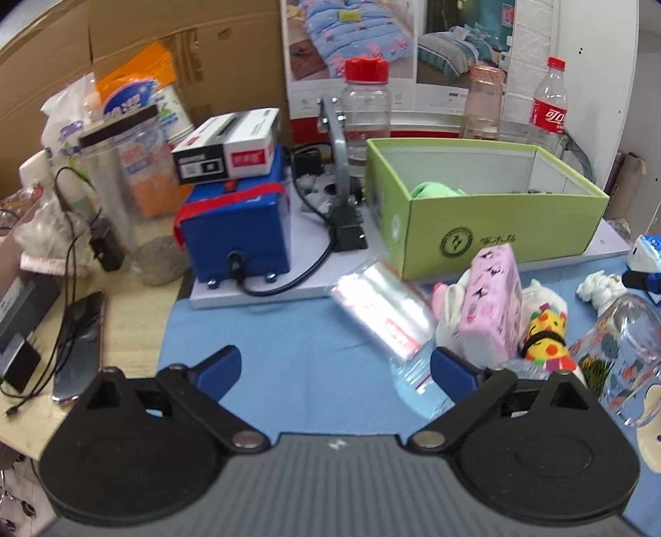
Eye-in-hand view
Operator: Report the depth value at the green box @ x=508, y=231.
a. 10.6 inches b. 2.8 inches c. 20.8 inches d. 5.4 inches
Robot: a
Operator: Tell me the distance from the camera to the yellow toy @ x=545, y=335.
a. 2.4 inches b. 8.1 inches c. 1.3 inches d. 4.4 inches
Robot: b
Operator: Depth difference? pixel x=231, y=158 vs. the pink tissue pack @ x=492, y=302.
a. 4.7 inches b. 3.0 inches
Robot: b
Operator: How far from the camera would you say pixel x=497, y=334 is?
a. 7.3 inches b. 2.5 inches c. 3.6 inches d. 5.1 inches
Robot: a
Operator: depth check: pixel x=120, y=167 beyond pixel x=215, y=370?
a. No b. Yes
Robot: b
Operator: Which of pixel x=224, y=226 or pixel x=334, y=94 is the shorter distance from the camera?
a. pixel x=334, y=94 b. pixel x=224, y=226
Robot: b
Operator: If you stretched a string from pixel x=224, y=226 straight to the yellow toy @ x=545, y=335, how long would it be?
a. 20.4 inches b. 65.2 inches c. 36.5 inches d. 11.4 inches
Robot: d
